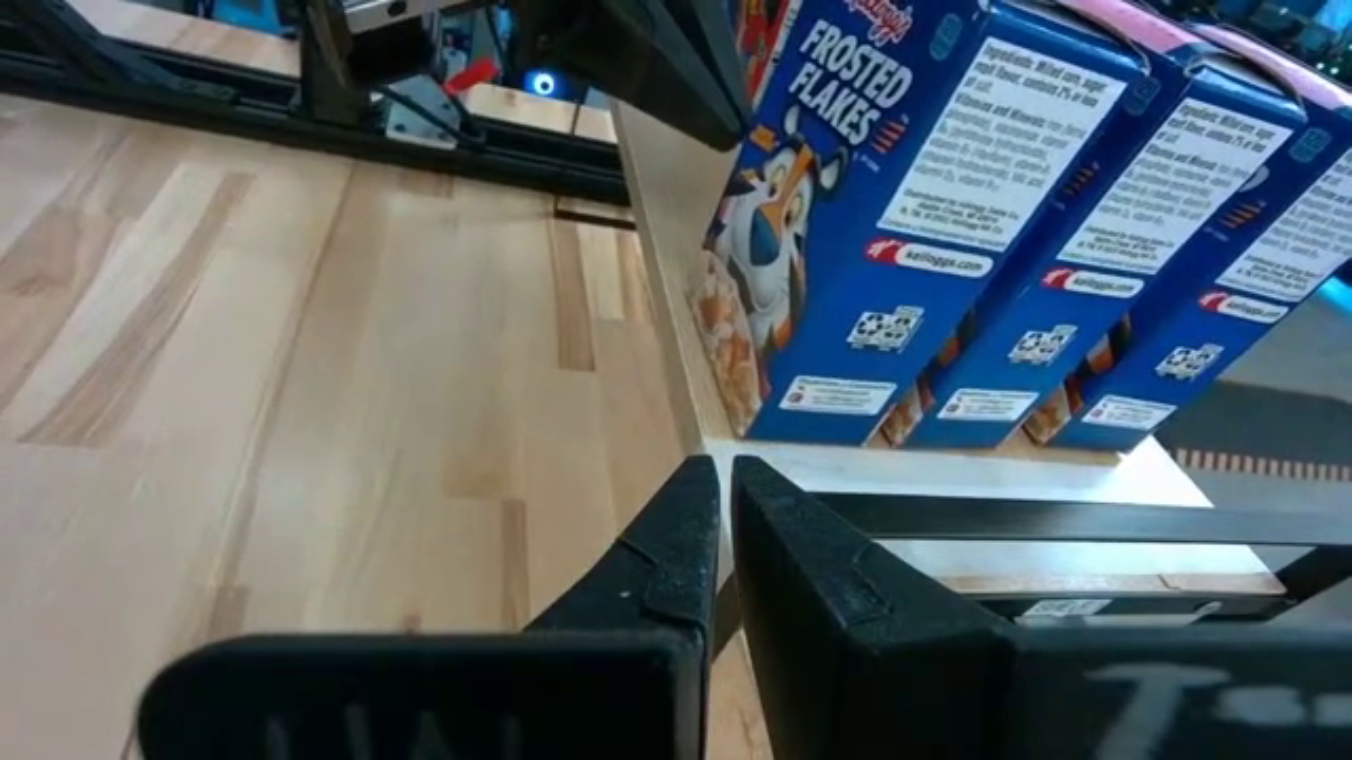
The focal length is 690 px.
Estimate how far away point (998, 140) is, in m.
0.139
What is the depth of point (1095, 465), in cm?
23.8
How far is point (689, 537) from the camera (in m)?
0.076
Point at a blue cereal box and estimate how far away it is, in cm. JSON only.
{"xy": [936, 106], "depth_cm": 13.2}
